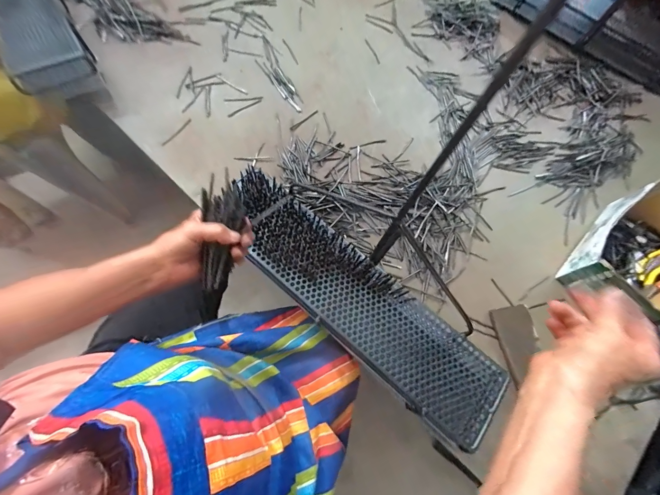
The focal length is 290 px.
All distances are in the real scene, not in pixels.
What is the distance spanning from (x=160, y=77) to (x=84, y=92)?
18.1 cm

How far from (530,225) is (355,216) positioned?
43.2cm

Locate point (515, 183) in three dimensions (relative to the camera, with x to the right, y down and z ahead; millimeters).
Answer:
(472, -164, 732)

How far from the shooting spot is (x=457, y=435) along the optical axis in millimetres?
447

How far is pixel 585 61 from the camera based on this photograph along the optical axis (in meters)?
0.868

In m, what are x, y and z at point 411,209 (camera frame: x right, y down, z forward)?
(0.185, -0.085, 0.651)

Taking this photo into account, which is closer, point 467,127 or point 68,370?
point 68,370

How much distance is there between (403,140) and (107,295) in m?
0.685

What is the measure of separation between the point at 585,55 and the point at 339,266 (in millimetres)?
1050

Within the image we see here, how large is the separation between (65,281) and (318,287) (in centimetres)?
33.9

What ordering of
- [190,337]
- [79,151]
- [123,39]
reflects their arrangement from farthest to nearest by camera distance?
1. [79,151]
2. [123,39]
3. [190,337]

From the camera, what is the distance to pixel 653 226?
0.664m

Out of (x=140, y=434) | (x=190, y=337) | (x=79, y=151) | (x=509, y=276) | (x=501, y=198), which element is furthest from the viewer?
(x=79, y=151)

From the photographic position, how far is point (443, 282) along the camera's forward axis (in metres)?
0.613

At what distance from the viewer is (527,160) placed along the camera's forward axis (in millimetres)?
756

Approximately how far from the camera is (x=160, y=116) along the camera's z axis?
0.726 m

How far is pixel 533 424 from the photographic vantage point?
0.250 m

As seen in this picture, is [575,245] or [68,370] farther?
[575,245]

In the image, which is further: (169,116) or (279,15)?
(279,15)

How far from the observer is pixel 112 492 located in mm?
201

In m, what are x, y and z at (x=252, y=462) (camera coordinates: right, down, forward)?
(-0.076, 0.211, 0.282)

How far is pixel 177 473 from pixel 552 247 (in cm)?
80.0

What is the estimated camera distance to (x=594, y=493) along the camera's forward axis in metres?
0.516
